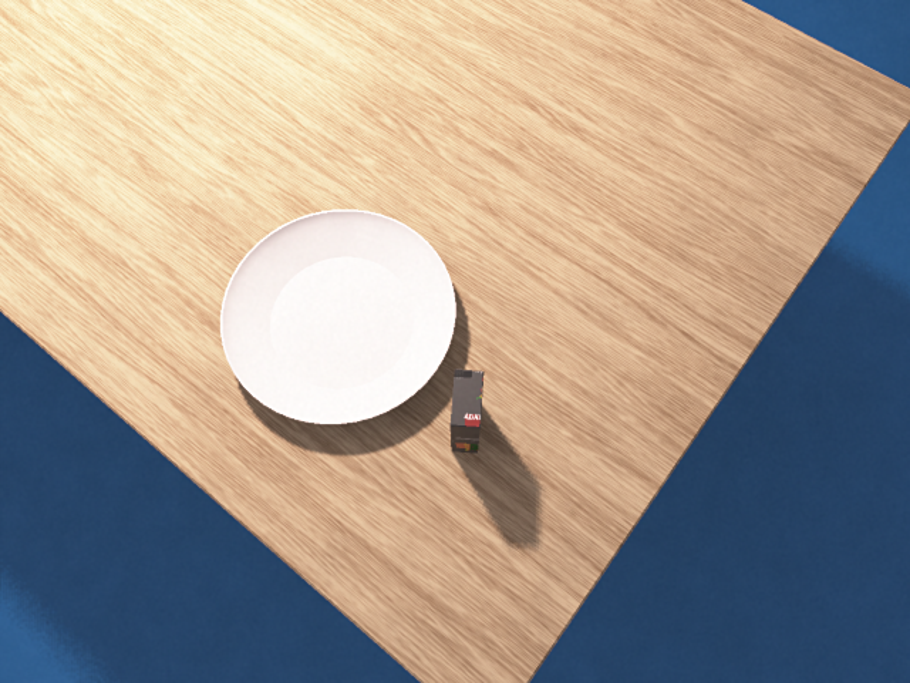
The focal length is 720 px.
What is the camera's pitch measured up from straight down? 22°.
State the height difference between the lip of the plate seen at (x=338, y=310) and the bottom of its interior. 2 centimetres.
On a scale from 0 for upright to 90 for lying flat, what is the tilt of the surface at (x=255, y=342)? 63°.
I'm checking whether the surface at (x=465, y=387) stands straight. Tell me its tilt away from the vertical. 90°.
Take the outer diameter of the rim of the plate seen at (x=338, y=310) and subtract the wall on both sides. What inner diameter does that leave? 21 centimetres.
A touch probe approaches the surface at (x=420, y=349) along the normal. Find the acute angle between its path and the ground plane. 63°.
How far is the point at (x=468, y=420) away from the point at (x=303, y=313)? 21 centimetres.
